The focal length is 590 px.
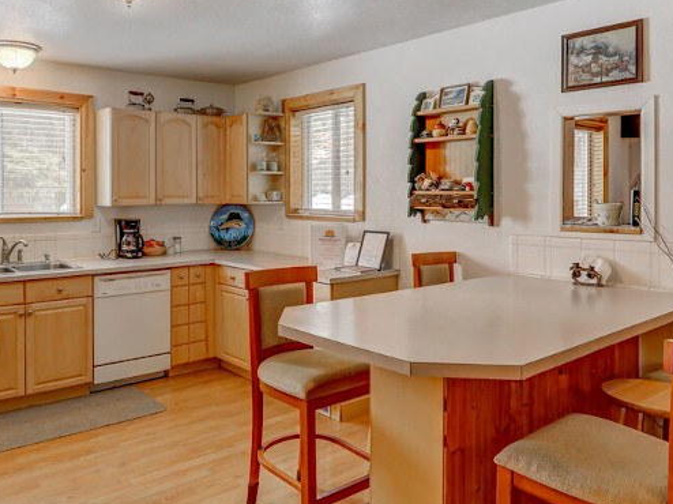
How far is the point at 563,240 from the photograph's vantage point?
330 centimetres

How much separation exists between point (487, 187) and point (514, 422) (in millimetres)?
1726

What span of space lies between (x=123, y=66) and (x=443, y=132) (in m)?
2.68

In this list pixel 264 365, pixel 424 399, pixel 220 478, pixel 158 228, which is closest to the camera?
pixel 424 399

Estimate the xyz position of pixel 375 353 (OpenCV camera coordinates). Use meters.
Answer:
(0.11, 0.29, 1.75)

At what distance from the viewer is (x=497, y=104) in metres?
3.54

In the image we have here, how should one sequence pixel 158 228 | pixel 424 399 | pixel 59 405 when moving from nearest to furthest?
pixel 424 399 < pixel 59 405 < pixel 158 228

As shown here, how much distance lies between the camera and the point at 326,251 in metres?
4.46

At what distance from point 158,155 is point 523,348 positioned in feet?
12.3

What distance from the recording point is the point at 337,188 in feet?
15.6

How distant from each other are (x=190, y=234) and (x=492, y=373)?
414 centimetres

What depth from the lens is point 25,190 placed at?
441 cm

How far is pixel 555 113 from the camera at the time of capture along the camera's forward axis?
3.27 meters

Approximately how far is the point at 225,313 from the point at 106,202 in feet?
4.30

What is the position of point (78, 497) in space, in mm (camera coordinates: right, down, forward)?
(-1245, 1174, 2859)

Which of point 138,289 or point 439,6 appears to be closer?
point 439,6

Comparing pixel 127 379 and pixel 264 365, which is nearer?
pixel 264 365

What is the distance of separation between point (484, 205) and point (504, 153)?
1.09 ft

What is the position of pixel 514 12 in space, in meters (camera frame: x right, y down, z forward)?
(1.03, -1.40, 3.38)

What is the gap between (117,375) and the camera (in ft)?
14.3

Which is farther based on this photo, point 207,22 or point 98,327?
point 98,327

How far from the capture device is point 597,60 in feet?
10.0

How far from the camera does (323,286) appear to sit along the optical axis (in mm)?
3956
